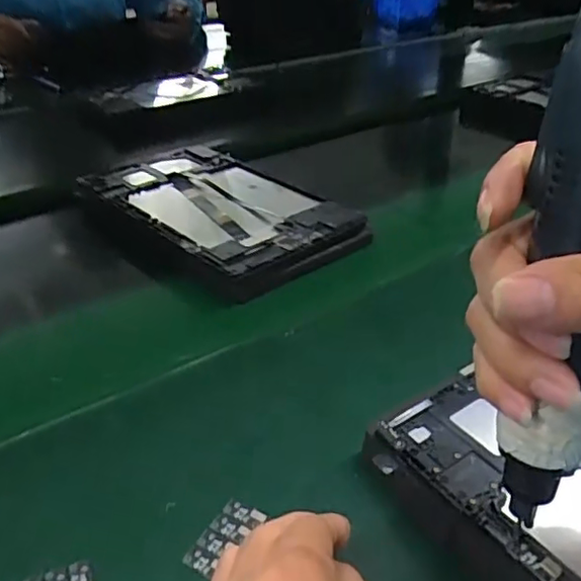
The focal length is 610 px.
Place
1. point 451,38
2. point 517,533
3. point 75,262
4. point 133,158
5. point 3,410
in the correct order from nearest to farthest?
1. point 517,533
2. point 3,410
3. point 75,262
4. point 133,158
5. point 451,38

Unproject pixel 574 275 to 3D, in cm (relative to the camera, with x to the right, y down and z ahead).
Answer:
(8.6, -0.4, 18.3)

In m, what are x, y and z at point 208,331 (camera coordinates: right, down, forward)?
(-0.056, 0.028, 0.414)

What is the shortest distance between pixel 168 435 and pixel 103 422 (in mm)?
38

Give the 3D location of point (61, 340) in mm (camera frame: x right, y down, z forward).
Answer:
(-154, 34, 409)

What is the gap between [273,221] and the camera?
50.7 centimetres

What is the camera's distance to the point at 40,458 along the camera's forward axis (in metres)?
0.325

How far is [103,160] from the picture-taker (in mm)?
770

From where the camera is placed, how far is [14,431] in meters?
0.341

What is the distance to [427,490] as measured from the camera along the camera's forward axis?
0.283 m

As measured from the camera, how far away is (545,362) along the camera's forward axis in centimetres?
19.8

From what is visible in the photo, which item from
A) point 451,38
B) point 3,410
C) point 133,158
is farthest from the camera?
point 451,38

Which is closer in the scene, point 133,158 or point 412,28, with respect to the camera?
point 133,158

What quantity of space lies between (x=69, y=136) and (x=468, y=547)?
2.330 ft

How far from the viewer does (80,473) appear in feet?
1.047

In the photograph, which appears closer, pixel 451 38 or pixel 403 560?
pixel 403 560

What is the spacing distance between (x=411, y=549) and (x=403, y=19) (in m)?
1.137

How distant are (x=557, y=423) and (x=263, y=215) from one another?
0.347 m

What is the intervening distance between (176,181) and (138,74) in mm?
632

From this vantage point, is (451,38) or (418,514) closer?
(418,514)

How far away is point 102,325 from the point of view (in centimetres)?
41.1

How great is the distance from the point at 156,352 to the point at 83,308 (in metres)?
0.077

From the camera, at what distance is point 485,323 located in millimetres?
218
